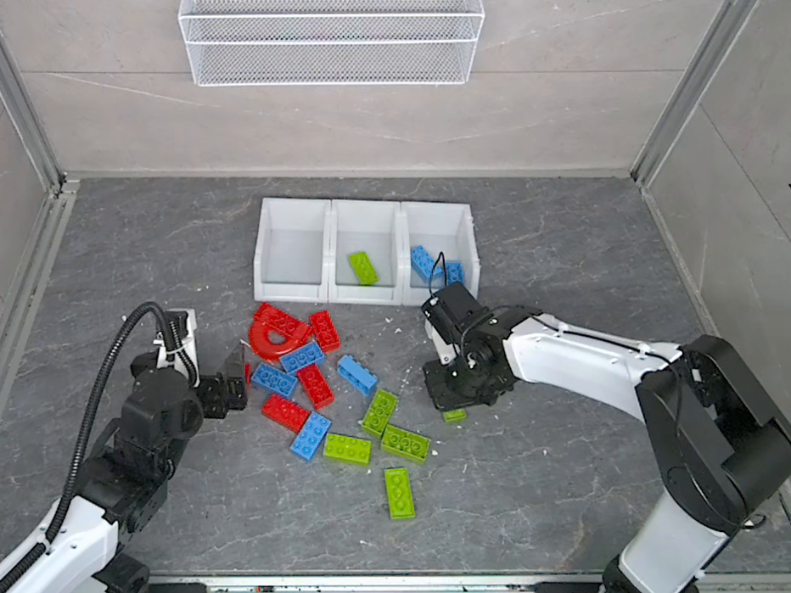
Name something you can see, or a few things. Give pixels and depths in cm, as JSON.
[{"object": "blue lego brick", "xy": [274, 381], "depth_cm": 93.3}, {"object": "red lego brick", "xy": [322, 323], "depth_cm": 99.9}, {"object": "red lego brick", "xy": [286, 412], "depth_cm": 90.1}, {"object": "white left bin", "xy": [291, 262], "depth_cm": 108.8}, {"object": "blue lego brick", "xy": [307, 439], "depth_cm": 88.1}, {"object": "blue lego brick", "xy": [308, 355], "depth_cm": 95.8}]
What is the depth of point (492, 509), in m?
0.838
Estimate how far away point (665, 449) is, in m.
0.497
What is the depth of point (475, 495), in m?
0.849
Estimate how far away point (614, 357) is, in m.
0.553
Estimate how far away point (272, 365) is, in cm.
95.9
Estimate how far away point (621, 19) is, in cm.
101.3
